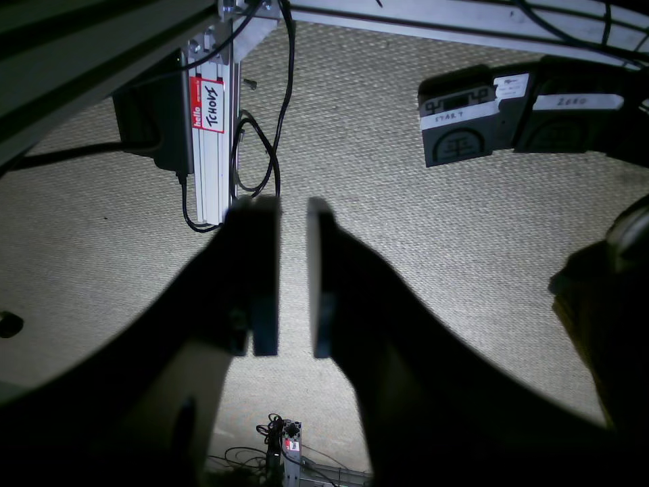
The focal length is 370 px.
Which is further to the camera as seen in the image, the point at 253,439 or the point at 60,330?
the point at 253,439

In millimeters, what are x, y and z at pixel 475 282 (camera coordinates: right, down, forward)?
(298, 78, 772)

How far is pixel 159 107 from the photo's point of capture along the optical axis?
533 millimetres

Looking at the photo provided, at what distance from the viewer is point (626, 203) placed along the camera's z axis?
631 mm

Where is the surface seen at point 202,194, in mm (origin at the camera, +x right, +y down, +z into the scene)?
(-212, -85, 624)

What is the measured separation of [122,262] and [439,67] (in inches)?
30.53

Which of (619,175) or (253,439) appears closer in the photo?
(619,175)

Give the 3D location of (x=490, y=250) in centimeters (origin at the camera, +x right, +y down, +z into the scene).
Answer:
(30.4, 1.3, 71.8)

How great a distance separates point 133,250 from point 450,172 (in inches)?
27.17

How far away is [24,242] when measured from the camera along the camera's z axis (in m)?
0.842

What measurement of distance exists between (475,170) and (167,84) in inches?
19.23

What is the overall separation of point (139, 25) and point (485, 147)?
1.580 ft

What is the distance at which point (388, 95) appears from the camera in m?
0.556

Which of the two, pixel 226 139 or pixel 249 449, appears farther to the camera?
pixel 249 449

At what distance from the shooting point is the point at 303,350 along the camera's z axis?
0.994 meters

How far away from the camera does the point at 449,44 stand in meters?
0.504

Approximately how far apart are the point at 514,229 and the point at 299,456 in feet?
3.905

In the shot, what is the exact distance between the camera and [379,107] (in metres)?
0.568

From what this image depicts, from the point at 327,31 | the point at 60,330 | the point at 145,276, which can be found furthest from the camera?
the point at 60,330

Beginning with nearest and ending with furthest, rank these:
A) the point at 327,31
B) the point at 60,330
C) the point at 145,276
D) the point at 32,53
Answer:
the point at 32,53 < the point at 327,31 < the point at 145,276 < the point at 60,330

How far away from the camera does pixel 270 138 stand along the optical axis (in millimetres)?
611

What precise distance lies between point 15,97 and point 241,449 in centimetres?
160.0

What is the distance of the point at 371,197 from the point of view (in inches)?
26.32
